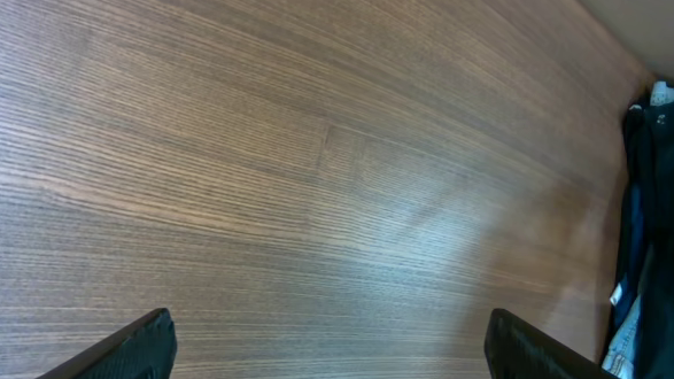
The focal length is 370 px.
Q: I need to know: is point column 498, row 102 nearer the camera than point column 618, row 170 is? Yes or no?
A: yes
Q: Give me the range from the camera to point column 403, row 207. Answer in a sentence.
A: In camera coordinates, point column 403, row 207 has a depth of 33.6 cm.
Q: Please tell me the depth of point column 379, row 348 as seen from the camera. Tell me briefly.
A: Point column 379, row 348 is at a depth of 32.2 cm.
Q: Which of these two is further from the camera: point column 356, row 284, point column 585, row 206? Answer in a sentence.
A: Between point column 356, row 284 and point column 585, row 206, the more distant from the lens is point column 585, row 206.
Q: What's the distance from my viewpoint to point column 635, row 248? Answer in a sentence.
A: From where the picture was taken, point column 635, row 248 is about 54.6 cm away.
